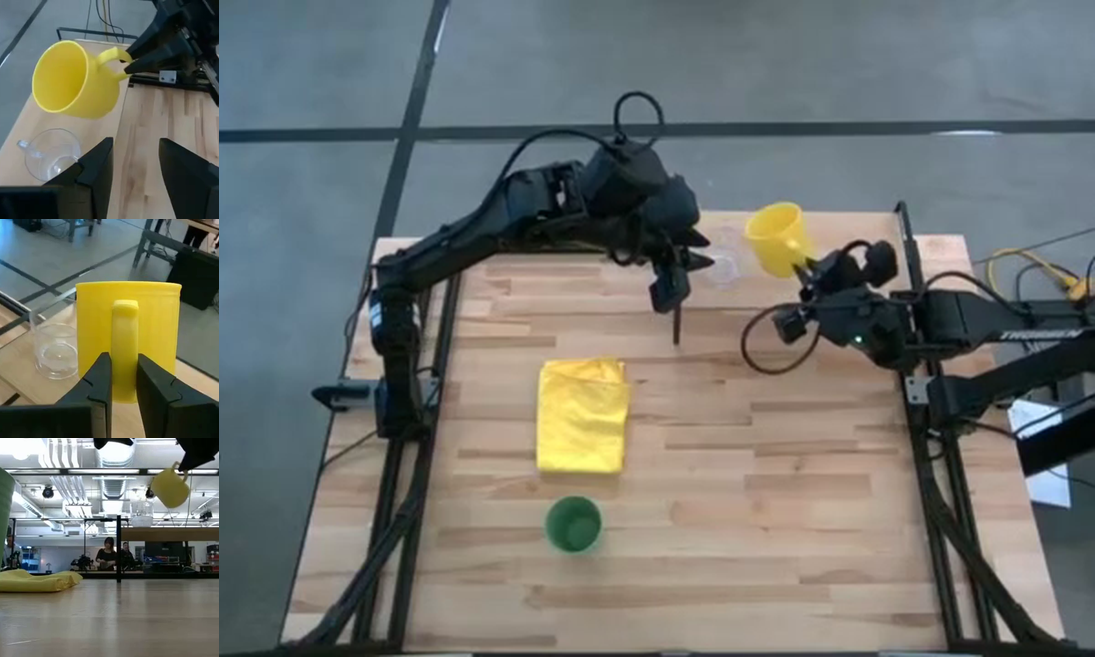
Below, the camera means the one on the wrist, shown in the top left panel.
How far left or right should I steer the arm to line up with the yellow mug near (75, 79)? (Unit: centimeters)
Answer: 6.9cm to the left
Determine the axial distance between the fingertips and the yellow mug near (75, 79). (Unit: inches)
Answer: ~6.5in
